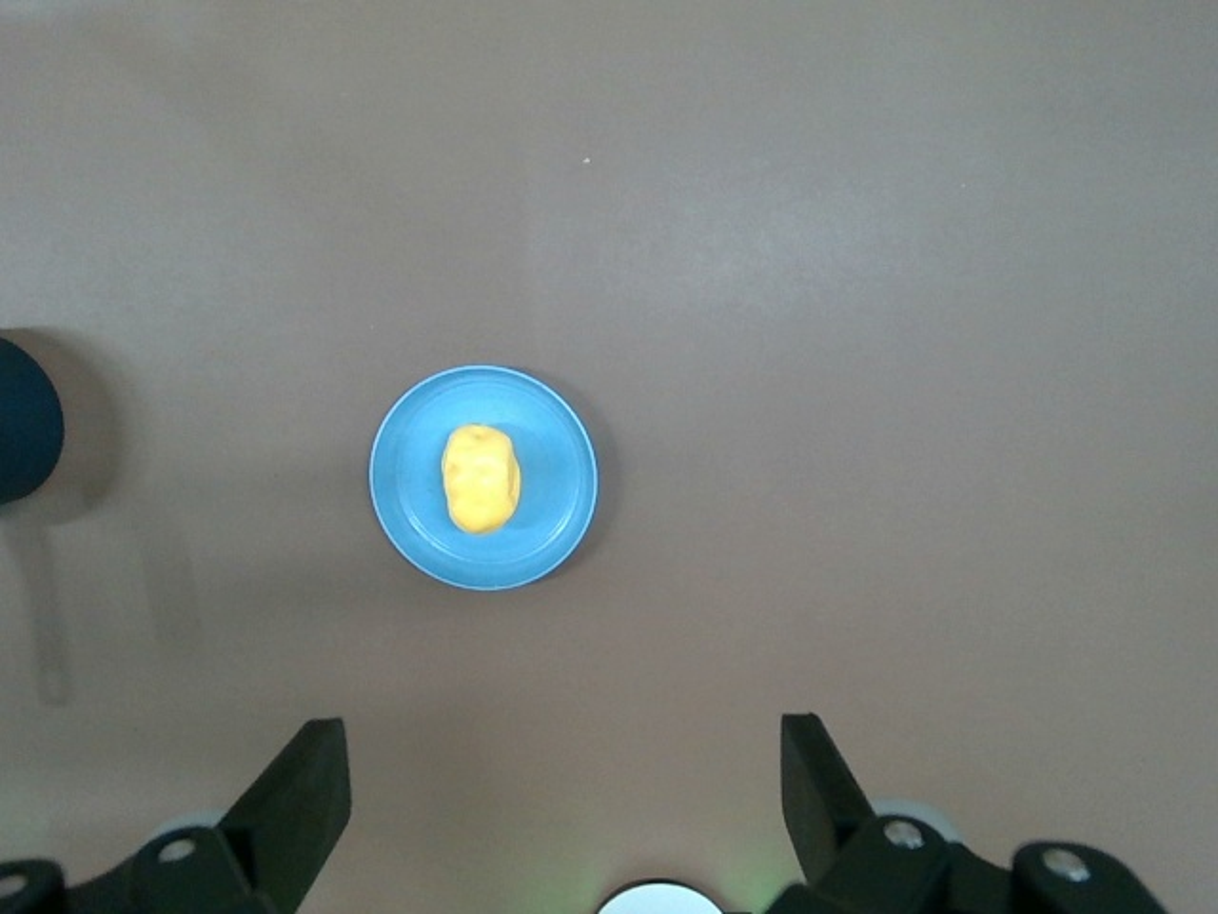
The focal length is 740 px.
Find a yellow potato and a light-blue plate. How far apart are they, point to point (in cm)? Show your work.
Yellow potato: pixel (480, 465), depth ≈ 60.2 cm
Light-blue plate: pixel (476, 395), depth ≈ 63.8 cm
Gap in the image plane ≈ 6.1 cm
Depth gap = 63.8 - 60.2 = 3.6 cm
Straight-line distance = √(gap in the image plane² + depth gap²) = √(6.1² + 3.6²) = 7.1 cm
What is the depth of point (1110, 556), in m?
0.657
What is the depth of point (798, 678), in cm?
68.3
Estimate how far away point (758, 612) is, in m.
0.673
